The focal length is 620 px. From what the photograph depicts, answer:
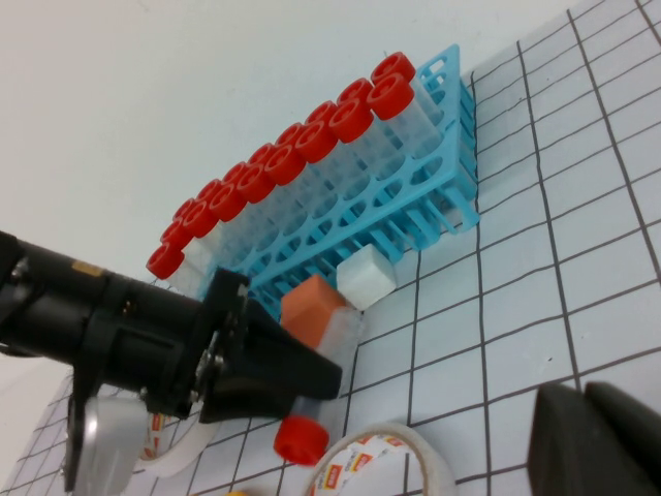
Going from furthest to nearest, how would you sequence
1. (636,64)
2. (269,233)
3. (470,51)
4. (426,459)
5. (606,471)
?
1. (470,51)
2. (269,233)
3. (636,64)
4. (426,459)
5. (606,471)

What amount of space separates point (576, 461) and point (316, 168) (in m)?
0.371

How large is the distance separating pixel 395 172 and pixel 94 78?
0.358 meters

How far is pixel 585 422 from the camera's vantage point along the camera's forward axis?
9.6 centimetres

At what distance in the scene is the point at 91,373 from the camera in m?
0.307

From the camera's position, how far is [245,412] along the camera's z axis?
0.361m

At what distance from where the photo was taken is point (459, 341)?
0.354m

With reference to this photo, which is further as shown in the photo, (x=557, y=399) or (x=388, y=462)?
(x=388, y=462)

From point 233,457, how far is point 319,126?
0.764 feet

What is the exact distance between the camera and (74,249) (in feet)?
2.555

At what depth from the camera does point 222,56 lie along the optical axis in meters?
0.596

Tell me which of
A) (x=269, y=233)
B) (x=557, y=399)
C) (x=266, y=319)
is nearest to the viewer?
(x=557, y=399)

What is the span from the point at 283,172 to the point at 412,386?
6.98 inches

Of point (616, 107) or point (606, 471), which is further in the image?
point (616, 107)

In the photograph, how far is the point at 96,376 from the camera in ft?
1.008

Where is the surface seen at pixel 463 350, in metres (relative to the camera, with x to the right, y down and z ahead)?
(0.078, 0.052, 0.347)

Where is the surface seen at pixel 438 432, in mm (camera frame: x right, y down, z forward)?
(59, 90, 321)

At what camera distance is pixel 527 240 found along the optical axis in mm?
372

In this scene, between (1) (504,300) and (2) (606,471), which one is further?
(1) (504,300)

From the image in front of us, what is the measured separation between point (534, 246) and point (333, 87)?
0.308 m

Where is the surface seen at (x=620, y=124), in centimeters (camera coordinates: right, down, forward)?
(18.2, -8.1, 38.6)

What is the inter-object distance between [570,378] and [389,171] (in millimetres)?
197

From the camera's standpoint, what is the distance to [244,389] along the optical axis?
350 millimetres
